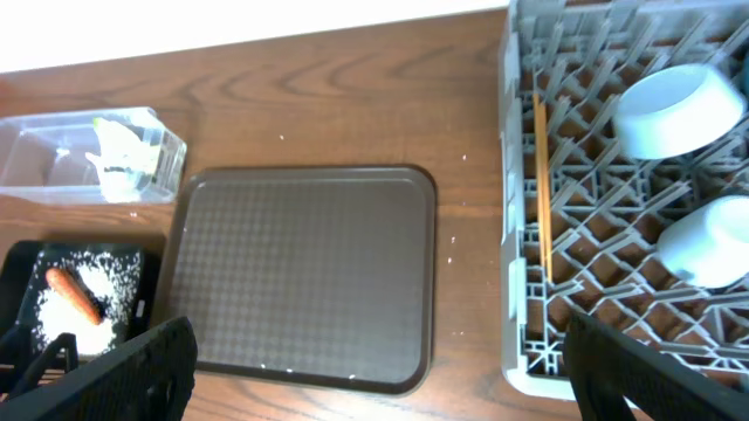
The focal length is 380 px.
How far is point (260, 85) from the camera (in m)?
0.666
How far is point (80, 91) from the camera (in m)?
0.768
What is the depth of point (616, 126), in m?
0.436
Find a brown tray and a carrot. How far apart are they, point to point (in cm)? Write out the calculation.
Brown tray: at (297, 269), depth ~ 54.6 cm
Carrot: at (61, 281), depth ~ 59.7 cm
Gap in the image plane ~ 38.7 cm
Depth gap = 59.7 - 54.6 = 5.1 cm
Distance = sqrt(gap in the image plane**2 + depth gap**2) = sqrt(38.7**2 + 5.1**2) = 39.0 cm
